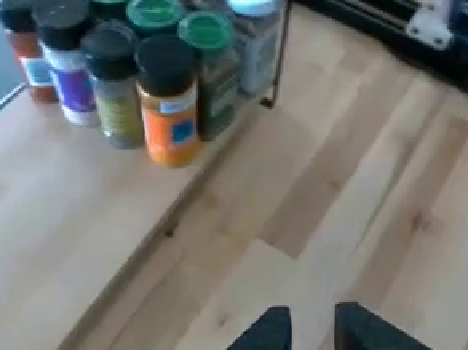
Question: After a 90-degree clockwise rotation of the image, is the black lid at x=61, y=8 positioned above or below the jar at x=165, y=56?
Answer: above

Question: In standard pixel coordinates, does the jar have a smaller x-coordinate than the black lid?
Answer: no

